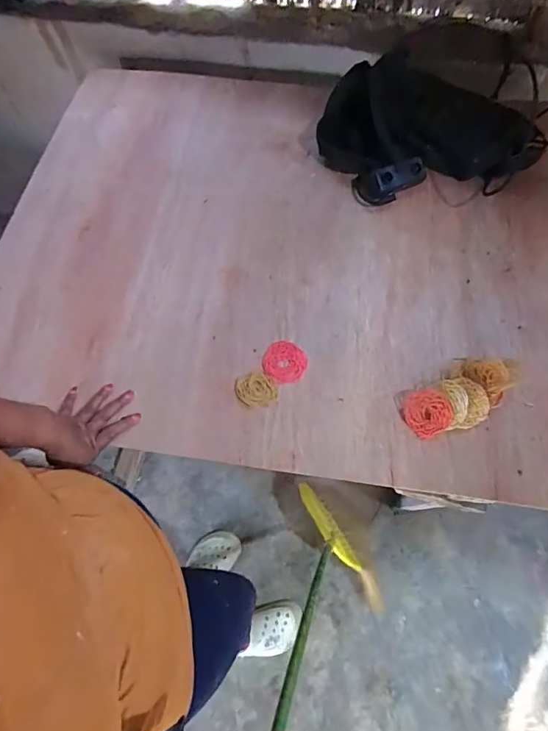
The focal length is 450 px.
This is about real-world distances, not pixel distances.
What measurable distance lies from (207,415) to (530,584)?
1121mm

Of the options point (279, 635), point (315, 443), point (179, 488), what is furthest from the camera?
point (179, 488)

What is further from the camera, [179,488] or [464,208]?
[179,488]

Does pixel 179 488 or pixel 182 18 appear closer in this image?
pixel 182 18

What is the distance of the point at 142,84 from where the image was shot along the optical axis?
38.84 inches

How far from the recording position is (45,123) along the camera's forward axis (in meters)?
1.35

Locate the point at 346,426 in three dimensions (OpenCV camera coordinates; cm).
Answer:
(10.5, 8.6, 65.3)

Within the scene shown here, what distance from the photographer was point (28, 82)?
1227 millimetres

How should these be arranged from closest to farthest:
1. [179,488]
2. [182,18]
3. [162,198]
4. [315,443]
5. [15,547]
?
[15,547]
[315,443]
[162,198]
[182,18]
[179,488]

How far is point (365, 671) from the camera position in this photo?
1.19 m

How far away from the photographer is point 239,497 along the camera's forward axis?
1.37 metres

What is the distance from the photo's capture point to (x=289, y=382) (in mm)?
680

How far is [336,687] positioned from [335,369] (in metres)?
0.94

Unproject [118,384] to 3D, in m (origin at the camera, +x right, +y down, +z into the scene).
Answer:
(-0.236, 0.026, 0.700)

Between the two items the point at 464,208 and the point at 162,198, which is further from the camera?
the point at 162,198

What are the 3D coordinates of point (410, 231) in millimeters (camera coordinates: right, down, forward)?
(237, -235, 769)

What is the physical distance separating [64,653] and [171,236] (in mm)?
670

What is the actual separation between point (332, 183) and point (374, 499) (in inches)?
35.45

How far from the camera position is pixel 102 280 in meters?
0.78

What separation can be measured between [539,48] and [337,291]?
679 millimetres

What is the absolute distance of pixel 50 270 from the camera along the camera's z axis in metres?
0.81

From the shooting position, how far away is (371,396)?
0.67 meters

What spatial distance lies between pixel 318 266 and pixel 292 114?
361 millimetres
